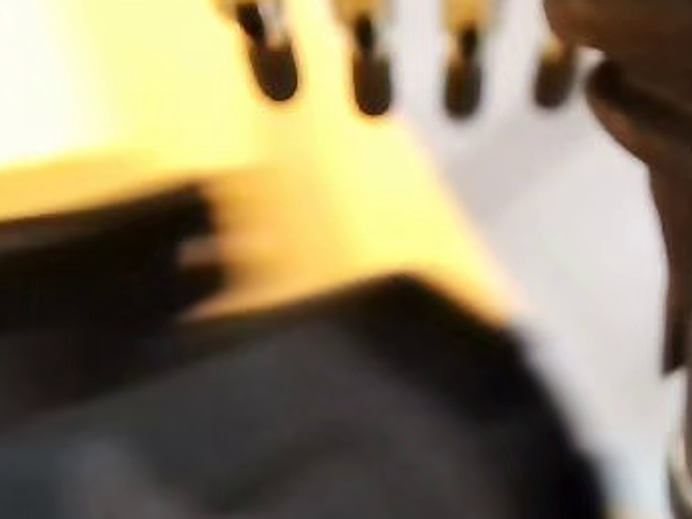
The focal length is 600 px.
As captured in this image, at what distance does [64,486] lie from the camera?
0.152 metres

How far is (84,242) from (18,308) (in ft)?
0.072

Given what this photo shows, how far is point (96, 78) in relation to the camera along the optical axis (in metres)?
0.175

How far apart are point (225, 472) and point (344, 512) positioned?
1.38 inches

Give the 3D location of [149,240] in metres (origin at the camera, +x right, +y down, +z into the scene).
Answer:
(-0.054, -0.006, 0.173)

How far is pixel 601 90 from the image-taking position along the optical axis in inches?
3.18

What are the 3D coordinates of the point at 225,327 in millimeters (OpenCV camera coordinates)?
(-34, 19, 179)

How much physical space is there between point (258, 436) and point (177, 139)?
90mm

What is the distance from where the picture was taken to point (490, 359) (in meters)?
0.144

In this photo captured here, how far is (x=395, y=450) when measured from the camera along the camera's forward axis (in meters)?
0.133

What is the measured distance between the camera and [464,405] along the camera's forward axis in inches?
5.41

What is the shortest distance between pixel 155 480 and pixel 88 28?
0.126 m

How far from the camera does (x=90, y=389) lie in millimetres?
162

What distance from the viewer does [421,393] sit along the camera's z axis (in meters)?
0.136

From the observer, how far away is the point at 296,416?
17.8 centimetres

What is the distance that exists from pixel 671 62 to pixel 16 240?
152 mm

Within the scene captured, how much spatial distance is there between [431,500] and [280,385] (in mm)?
54

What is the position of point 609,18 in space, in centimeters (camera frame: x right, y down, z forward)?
(3.1, -2.9, 6.8)
